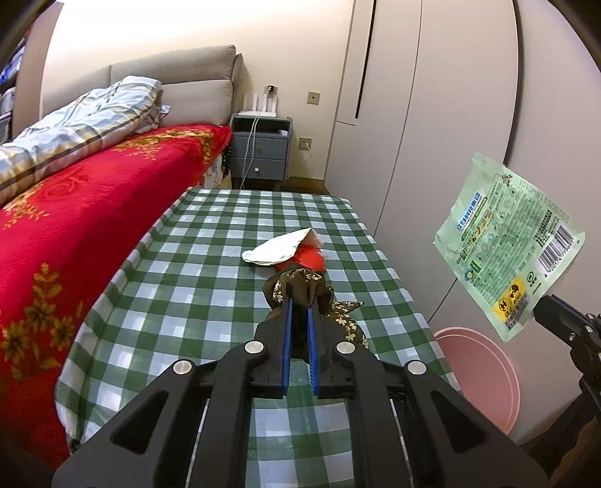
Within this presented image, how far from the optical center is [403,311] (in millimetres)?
328

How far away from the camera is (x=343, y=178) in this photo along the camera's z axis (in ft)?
4.183

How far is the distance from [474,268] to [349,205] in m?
0.538

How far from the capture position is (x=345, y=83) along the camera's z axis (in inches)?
47.88

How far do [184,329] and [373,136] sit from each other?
99.0cm

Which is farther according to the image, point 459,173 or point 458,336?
point 459,173

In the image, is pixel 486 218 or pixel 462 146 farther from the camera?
pixel 462 146

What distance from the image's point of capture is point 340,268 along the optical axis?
40.3 cm

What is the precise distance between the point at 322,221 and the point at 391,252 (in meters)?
0.364

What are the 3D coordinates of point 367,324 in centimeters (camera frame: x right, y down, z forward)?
(9.3, 11.2, 30.1)

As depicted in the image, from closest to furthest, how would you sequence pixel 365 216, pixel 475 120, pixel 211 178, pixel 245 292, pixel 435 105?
pixel 245 292 < pixel 475 120 < pixel 435 105 < pixel 211 178 < pixel 365 216

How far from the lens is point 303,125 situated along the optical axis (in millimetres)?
1463

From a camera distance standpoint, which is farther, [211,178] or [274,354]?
[211,178]

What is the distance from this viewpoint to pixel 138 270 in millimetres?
311

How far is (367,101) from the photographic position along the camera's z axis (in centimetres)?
92.2

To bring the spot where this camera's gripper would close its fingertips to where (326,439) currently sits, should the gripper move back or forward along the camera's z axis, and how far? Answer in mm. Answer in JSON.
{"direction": "forward", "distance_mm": 32}

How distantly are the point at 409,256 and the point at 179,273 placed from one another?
24.96 inches

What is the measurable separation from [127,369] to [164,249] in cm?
24.0

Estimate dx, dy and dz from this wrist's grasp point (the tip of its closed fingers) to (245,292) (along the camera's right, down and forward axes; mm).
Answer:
(-79, 34, 191)

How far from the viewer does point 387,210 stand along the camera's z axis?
80.9 cm

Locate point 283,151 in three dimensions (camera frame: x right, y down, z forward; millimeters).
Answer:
(-99, -520, 1215)

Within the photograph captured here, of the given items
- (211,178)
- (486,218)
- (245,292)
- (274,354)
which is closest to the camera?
(274,354)

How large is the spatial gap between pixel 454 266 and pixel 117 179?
0.526m

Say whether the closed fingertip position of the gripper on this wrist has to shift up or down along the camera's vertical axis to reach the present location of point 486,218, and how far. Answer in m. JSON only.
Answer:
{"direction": "up", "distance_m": 0.054}

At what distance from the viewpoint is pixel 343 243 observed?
0.478 metres

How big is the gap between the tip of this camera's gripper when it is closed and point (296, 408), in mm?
143

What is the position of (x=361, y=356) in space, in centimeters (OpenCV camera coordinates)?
(2.1, 3.9, 7.3)
